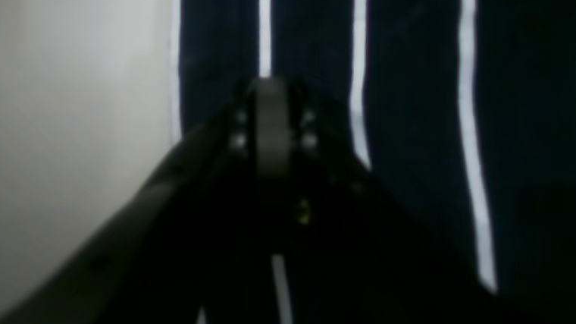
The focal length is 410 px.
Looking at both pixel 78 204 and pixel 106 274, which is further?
pixel 78 204

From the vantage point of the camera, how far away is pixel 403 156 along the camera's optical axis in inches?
5.47

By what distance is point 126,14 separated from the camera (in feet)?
0.419

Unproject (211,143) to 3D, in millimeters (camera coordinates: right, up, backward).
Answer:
(-16, 4, -87)

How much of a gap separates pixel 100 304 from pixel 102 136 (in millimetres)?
92

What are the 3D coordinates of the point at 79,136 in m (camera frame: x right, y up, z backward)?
(-0.069, 0.009, -0.133)

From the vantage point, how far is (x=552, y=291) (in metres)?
0.134

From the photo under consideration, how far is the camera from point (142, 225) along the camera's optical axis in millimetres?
66

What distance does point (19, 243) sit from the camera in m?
0.141

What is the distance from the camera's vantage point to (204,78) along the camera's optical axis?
134mm

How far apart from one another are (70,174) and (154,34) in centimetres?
5.4

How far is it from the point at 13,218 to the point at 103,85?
57 mm

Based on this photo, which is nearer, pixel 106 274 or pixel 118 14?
pixel 106 274

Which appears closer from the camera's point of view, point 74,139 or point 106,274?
point 106,274

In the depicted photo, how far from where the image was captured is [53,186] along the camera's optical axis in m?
0.136

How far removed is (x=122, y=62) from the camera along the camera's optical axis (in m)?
0.130

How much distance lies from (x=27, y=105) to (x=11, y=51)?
0.062 ft

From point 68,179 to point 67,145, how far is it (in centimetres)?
1.1

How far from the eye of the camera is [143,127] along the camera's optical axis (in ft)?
0.434

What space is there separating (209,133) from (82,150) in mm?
67

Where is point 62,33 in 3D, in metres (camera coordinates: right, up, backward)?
(-0.075, 0.043, -0.129)
